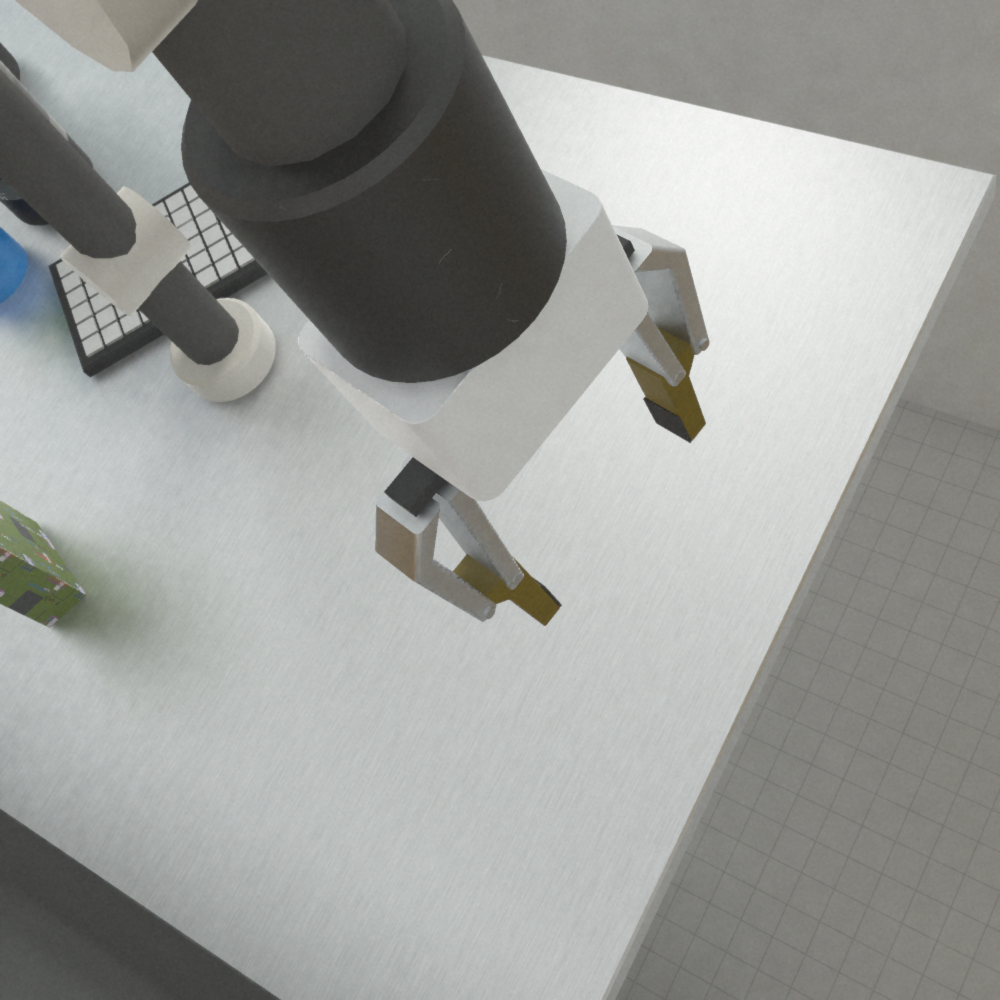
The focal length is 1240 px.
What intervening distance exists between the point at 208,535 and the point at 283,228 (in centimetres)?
72.2

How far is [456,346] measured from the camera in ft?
1.019

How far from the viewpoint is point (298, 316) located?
3.351 ft

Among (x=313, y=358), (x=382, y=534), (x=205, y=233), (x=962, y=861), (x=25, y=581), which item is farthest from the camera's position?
(x=962, y=861)

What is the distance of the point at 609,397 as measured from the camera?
90.7 centimetres

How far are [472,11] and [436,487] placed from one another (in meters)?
1.235

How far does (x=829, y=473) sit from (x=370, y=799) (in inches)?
15.02

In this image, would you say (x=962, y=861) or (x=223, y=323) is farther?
(x=962, y=861)

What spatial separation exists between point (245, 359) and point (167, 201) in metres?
0.213

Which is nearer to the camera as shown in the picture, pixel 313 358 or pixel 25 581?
pixel 313 358

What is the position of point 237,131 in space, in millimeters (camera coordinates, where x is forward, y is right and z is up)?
(262, -56, 78)

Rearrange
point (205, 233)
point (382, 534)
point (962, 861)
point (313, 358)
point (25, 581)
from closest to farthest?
point (313, 358) < point (382, 534) < point (25, 581) < point (205, 233) < point (962, 861)

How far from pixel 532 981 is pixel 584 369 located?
0.525 m

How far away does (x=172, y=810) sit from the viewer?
880 millimetres

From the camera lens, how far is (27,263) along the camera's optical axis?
1137 millimetres

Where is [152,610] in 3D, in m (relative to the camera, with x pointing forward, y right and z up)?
(0.950, -0.267, -0.085)

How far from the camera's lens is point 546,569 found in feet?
2.850

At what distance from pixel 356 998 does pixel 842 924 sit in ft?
3.159

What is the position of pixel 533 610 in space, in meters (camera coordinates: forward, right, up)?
(0.450, 0.012, -0.040)

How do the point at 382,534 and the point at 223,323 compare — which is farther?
the point at 223,323

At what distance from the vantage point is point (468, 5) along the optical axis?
1461 millimetres

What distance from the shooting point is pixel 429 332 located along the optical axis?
0.304m

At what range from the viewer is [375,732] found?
2.815 ft
